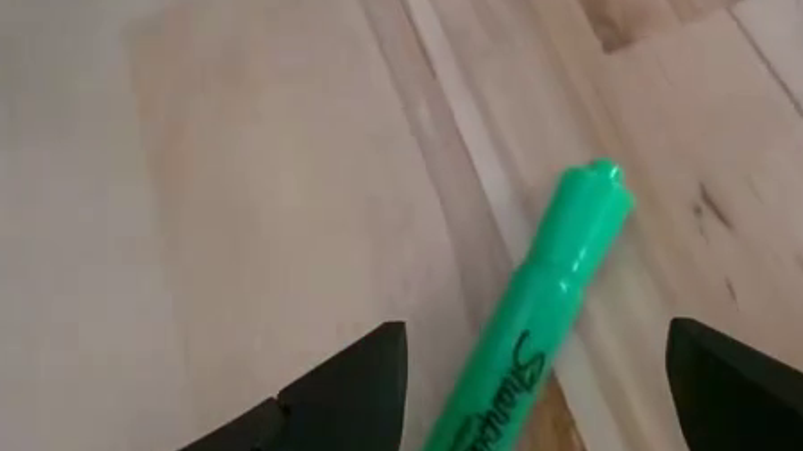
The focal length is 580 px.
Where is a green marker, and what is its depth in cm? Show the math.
Position in the image: (526, 342)
Opposite edges: (471, 352), (539, 388)
Span in pixels = sqrt((539 - 471)^2 + (388 - 352)^2) = 77 px
Actual span: about 1.6 cm
Depth = focal length * actual span / span in pixels = 580 * 1.6 / 77 = 12.1 cm
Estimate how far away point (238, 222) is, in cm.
15.4
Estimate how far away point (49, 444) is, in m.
0.144
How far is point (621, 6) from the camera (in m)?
0.155
